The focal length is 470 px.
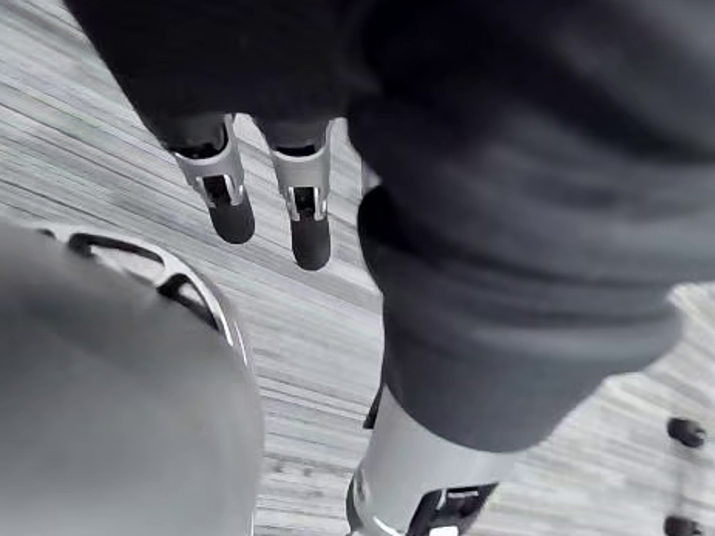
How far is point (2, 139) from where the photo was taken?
1.760 feet

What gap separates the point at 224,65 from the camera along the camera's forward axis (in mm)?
87

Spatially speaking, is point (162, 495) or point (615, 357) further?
point (162, 495)

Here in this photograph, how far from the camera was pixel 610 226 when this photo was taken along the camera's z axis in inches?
2.51

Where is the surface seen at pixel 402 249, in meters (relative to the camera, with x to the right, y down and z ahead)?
(0.007, -0.003, 0.074)

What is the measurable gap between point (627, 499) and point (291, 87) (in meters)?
1.25

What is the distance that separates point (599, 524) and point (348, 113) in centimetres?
116.7

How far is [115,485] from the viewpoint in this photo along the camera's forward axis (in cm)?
12.3

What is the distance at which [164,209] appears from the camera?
61.0 centimetres

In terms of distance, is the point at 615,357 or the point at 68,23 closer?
the point at 615,357

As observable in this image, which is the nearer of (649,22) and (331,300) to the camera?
(649,22)

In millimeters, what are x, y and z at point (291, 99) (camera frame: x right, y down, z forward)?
(-12, -32, 95)

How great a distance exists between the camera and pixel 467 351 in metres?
0.07

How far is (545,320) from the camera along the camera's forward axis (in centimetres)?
7.1

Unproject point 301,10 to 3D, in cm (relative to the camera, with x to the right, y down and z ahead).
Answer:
(-0.7, -3.5, 7.0)

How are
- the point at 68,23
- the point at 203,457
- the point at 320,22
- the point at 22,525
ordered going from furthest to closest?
the point at 68,23 > the point at 203,457 > the point at 22,525 > the point at 320,22

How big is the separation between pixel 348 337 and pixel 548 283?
65.4cm

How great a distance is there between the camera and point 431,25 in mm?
60

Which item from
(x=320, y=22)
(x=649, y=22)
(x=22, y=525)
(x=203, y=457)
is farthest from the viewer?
(x=203, y=457)

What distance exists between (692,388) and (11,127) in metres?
1.54

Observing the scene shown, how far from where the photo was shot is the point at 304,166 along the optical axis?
153 mm

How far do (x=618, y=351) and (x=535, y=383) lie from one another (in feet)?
0.05

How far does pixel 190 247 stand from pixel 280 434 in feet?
0.91
